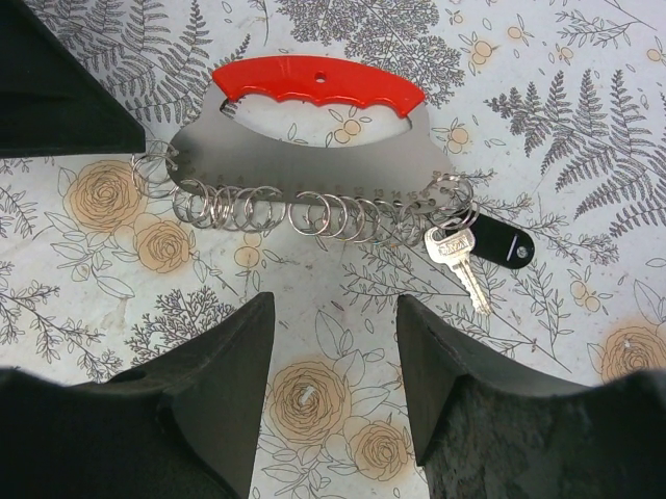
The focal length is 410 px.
Query: Could you estimate how far the point at (x=411, y=239) is from the camera?
Result: 21.4 cm
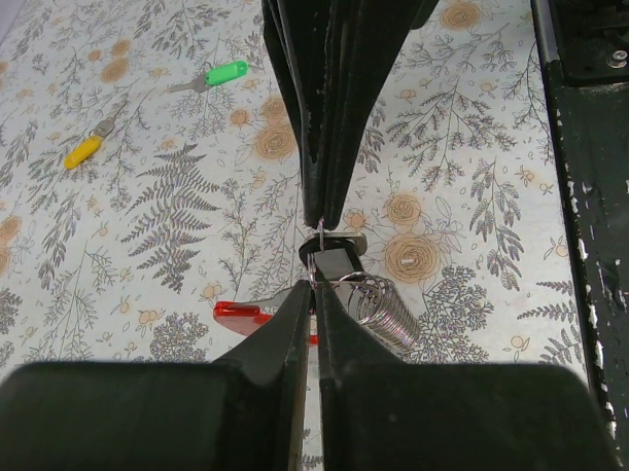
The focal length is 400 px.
Query: Could you estimate how far the point at (x=129, y=98) is from the camera?
Result: 46.1 cm
